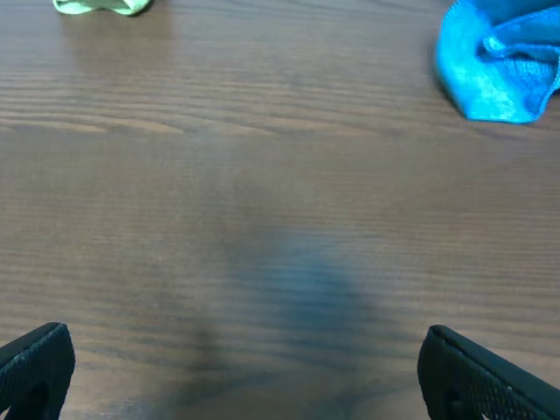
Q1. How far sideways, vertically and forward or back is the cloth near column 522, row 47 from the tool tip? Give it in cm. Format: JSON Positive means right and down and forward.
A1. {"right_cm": 23.4, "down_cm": -5.7, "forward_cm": 27.3}

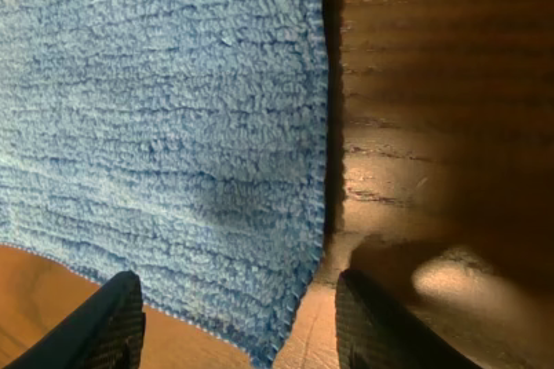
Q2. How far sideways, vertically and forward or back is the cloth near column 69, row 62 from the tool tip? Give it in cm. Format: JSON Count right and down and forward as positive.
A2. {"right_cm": -4.6, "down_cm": -4.0, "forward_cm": 4.8}

